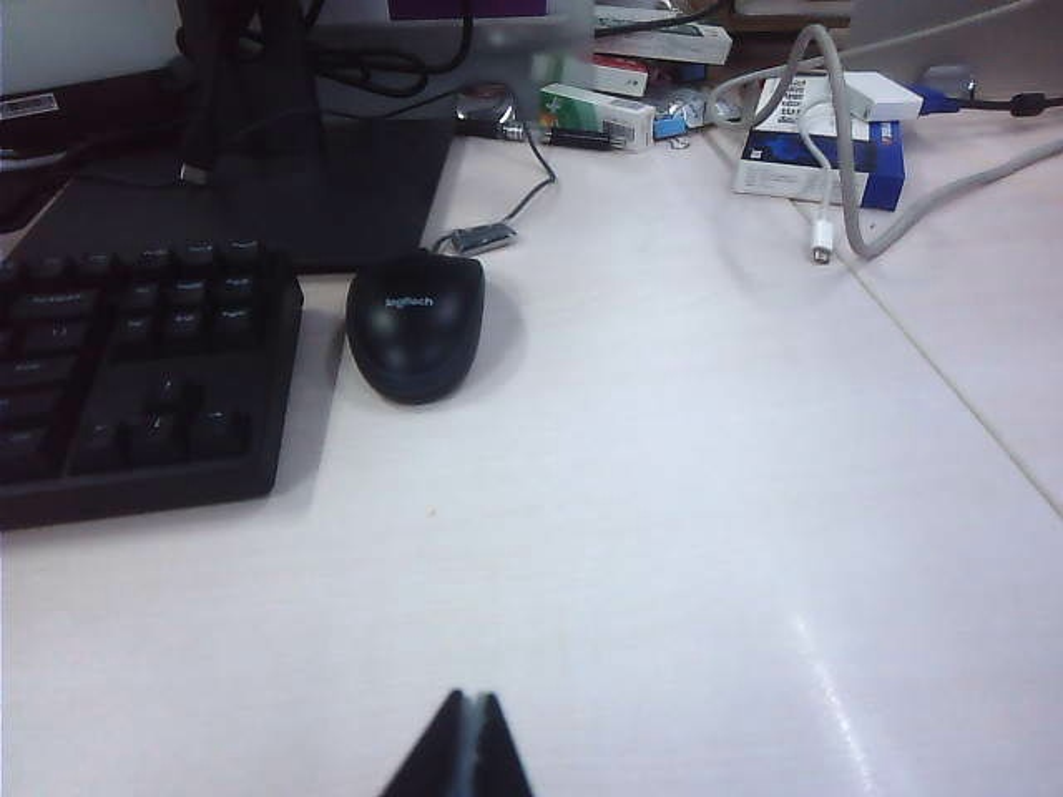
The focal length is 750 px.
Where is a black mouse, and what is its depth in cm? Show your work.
Position in the image: (416, 324)
Opposite edges: (345, 317), (480, 336)
Apparent span = sqrt((480 - 345)^2 + (336 - 317)^2) = 136 px
Physical span: about 5.9 cm
Depth = focal length * physical span / apparent span = 750 * 5.9 / 136 = 32.5 cm
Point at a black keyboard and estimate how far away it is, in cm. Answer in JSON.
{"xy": [127, 372], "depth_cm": 29.8}
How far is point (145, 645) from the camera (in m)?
0.234
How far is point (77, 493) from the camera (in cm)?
26.1
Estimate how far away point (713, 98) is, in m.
0.586
